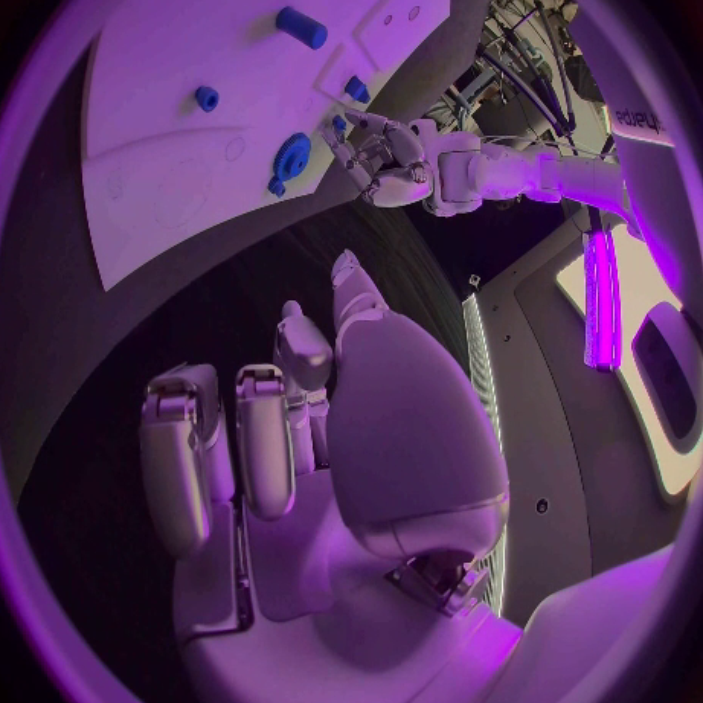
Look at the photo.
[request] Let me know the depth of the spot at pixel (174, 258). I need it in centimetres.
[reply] 18.4
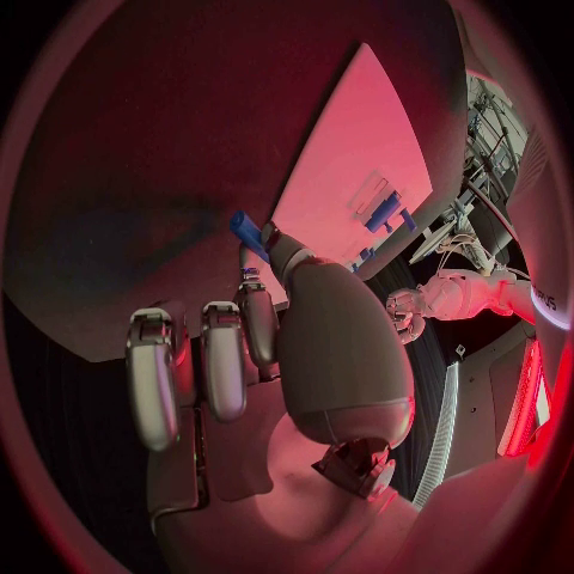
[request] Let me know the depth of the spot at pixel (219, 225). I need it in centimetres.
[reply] 14.7
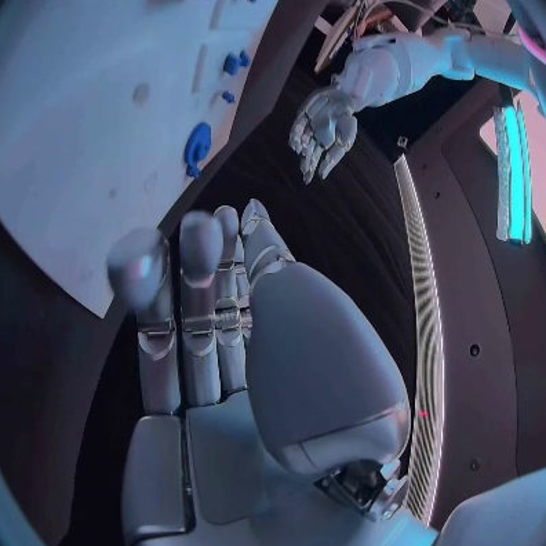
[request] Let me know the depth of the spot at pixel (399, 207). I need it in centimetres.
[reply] 208.7
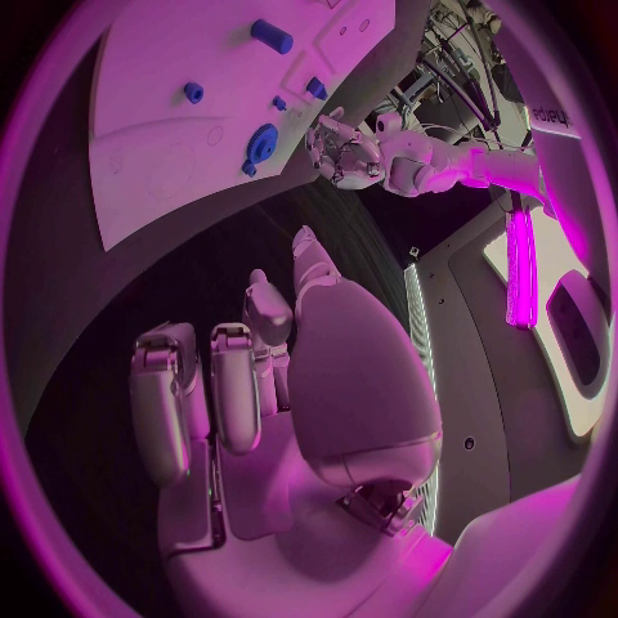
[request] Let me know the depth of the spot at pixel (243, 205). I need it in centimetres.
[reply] 39.9
